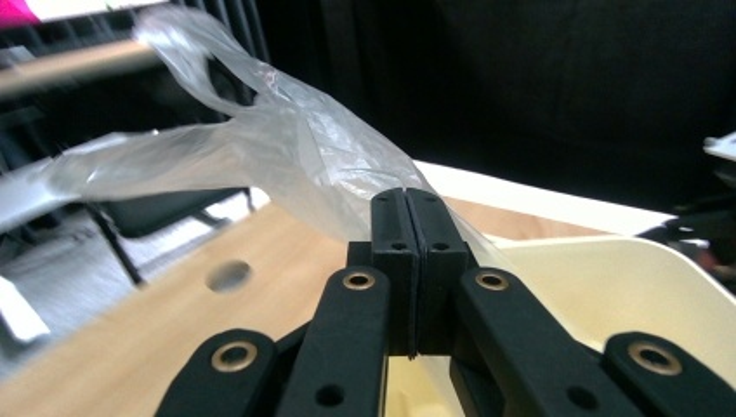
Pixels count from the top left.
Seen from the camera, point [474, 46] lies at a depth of 43.0 in.
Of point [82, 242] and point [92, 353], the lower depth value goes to point [92, 353].
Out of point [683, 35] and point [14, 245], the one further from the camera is point [14, 245].
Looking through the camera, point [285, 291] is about 15.5 in away.
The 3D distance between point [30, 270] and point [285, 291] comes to 68.3 in.
